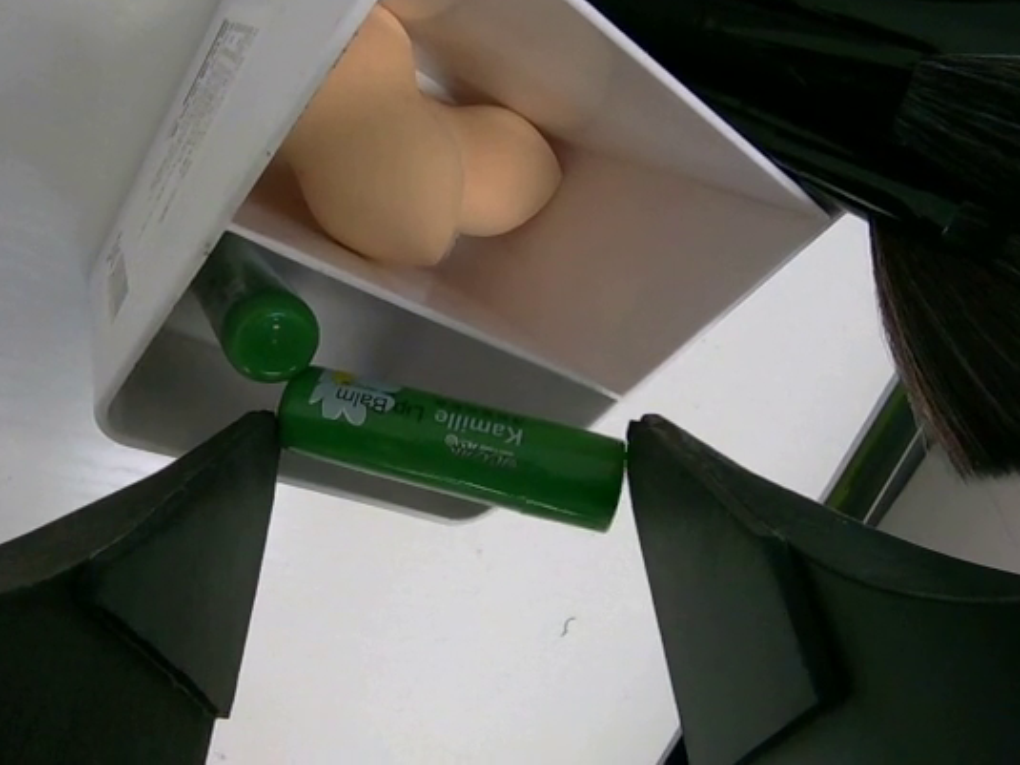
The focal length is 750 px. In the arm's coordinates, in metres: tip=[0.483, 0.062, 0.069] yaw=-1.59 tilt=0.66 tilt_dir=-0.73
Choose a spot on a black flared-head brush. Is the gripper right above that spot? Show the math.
Black flared-head brush: at (975, 308)
Spot straight below the gripper: (449, 425)
Error right in the picture ~ 0.057 m
Error up in the picture ~ 0.035 m
Picture right, in the arm's axes = (cos(yaw), sin(yaw)) = (cos(-1.59), sin(-1.59)) = (-0.019, -1.000)
Picture up, in the arm's axes = (-sin(yaw), cos(yaw)) = (1.000, -0.019)
Move = error right * picture right + error up * picture up = 0.057 * (-0.019, -1.000) + 0.035 * (1.000, -0.019) = (0.034, -0.058) m
Target = tip + move = (0.483, 0.062) + (0.034, -0.058) = (0.517, 0.004) m
Distance to move = sqrt(0.034**2 + (-0.058)**2) = 0.067 m
Lined up (within 0.02 m)? 0.067 >= 0.02, so no
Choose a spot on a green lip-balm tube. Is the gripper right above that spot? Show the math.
Green lip-balm tube: at (469, 445)
Spot straight below the gripper: (449, 425)
Error right in the picture ~ -0.003 m
Error up in the picture ~ 0.004 m
Picture right, in the arm's axes = (cos(yaw), sin(yaw)) = (cos(-1.59), sin(-1.59)) = (-0.019, -1.000)
Picture up, in the arm's axes = (-sin(yaw), cos(yaw)) = (1.000, -0.019)
Move = error right * picture right + error up * picture up = -0.003 * (-0.019, -1.000) + 0.004 * (1.000, -0.019) = (0.004, 0.003) m
Target = tip + move = (0.483, 0.062) + (0.004, 0.003) = (0.487, 0.065) m
Distance to move = sqrt(0.004**2 + 0.003**2) = 0.005 m
Lined up (within 0.02 m)? 0.005 < 0.02, so yes
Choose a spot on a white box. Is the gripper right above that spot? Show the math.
White box: at (203, 136)
Spot straight below the gripper: (449, 425)
Error right in the picture ~ -0.036 m
Error up in the picture ~ 0.055 m
Picture right, in the arm's axes = (cos(yaw), sin(yaw)) = (cos(-1.59), sin(-1.59)) = (-0.019, -1.000)
Picture up, in the arm's axes = (-sin(yaw), cos(yaw)) = (1.000, -0.019)
Move = error right * picture right + error up * picture up = -0.036 * (-0.019, -1.000) + 0.055 * (1.000, -0.019) = (0.056, 0.035) m
Target = tip + move = (0.483, 0.062) + (0.056, 0.035) = (0.539, 0.097) m
Distance to move = sqrt(0.056**2 + 0.035**2) = 0.066 m
Lined up (within 0.02 m)? 0.066 >= 0.02, so no
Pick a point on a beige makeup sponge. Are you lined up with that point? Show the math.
Beige makeup sponge: at (412, 174)
Spot straight below the gripper: (449, 425)
Error right in the picture ~ 0.000 m
Error up in the picture ~ 0.047 m
Picture right, in the arm's axes = (cos(yaw), sin(yaw)) = (cos(-1.59), sin(-1.59)) = (-0.019, -1.000)
Picture up, in the arm's axes = (-sin(yaw), cos(yaw)) = (1.000, -0.019)
Move = error right * picture right + error up * picture up = 0.000 * (-0.019, -1.000) + 0.047 * (1.000, -0.019) = (0.047, -0.001) m
Target = tip + move = (0.483, 0.062) + (0.047, -0.001) = (0.530, 0.061) m
Distance to move = sqrt(0.047**2 + (-0.001)**2) = 0.047 m
Lined up (within 0.02 m)? 0.047 >= 0.02, so no
